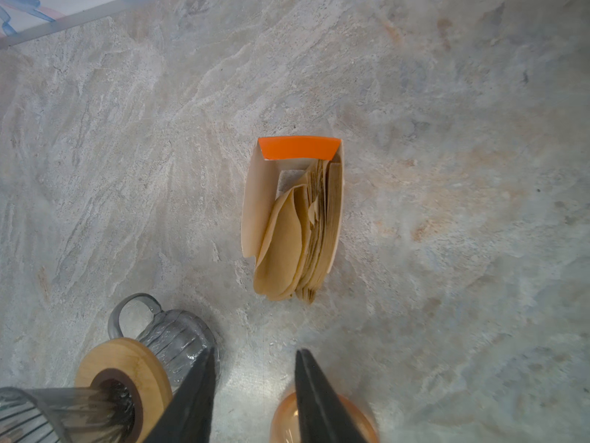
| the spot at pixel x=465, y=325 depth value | 244 mm |
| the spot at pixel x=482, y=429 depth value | 239 mm |
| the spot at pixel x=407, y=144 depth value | 260 mm |
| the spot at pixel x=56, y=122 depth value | 358 mm |
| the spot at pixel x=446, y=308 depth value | 247 mm |
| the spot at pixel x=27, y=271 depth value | 354 mm |
